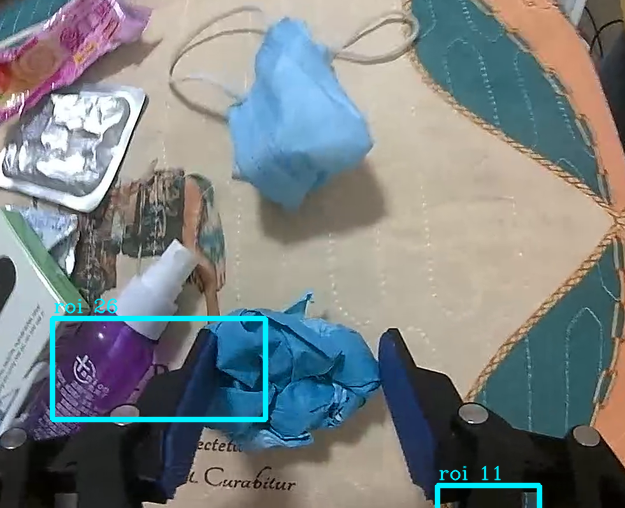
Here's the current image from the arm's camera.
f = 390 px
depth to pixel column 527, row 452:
7 cm.
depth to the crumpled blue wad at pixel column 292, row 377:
12 cm.
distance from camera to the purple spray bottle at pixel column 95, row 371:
13 cm.
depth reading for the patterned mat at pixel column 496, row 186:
15 cm.
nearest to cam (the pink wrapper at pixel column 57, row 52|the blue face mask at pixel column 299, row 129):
The blue face mask.
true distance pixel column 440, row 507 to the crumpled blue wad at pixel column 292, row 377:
8 cm.
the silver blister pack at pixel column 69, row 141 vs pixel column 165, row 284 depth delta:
3 cm.
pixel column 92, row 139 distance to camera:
17 cm.
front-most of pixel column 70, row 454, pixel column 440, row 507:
Pixel column 70, row 454.
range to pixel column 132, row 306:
14 cm.
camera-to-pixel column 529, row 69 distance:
16 cm.
